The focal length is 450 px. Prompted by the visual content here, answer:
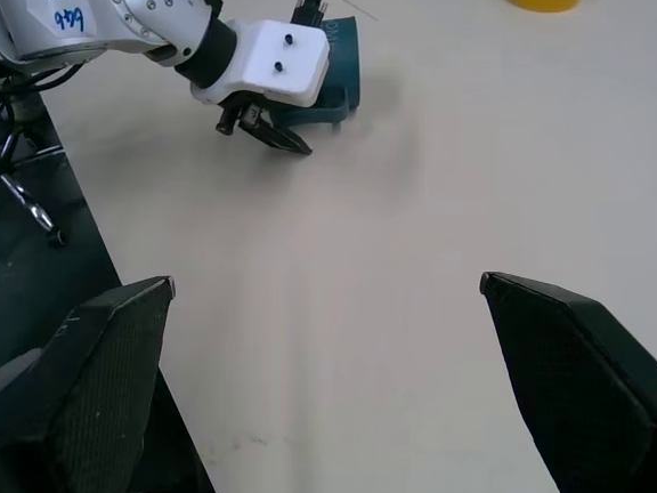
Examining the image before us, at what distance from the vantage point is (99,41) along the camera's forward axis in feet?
0.85

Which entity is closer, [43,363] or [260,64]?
[43,363]

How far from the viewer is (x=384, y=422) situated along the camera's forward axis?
26.4 cm

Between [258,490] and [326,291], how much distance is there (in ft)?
0.44

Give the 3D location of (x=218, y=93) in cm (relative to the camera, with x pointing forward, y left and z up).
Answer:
(32.1, 7.9, 11.1)

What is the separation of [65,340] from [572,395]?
7.9cm

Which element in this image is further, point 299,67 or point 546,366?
point 299,67

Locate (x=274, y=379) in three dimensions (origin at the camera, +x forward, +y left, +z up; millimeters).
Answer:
(286, 35, -85)

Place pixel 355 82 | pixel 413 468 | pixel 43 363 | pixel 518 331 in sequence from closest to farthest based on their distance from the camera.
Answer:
pixel 43 363 → pixel 518 331 → pixel 413 468 → pixel 355 82

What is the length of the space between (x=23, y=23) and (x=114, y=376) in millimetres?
264

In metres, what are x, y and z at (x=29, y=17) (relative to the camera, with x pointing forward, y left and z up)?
(0.241, 0.166, 0.127)

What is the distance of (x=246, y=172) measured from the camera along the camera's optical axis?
16.01 inches

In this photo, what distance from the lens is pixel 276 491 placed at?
0.24m

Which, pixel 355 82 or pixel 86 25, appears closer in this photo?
pixel 86 25

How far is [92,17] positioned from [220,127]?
0.373ft

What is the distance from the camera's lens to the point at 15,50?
254 millimetres

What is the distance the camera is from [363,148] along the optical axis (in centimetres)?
41.5

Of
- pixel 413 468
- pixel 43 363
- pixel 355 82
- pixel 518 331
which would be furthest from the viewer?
pixel 355 82

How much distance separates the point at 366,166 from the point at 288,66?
0.12m

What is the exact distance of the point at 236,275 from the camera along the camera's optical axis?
339 millimetres

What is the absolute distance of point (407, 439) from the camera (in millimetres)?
256

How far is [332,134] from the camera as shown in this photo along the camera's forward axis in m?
0.43
